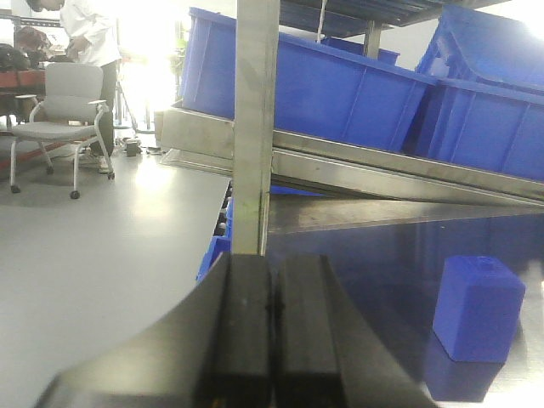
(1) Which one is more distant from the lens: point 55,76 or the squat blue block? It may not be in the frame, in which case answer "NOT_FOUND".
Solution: Point 55,76 is further.
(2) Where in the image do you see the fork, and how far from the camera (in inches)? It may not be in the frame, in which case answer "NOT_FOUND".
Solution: NOT_FOUND
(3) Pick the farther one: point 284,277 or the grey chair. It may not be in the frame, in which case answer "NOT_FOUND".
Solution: The grey chair is further away.
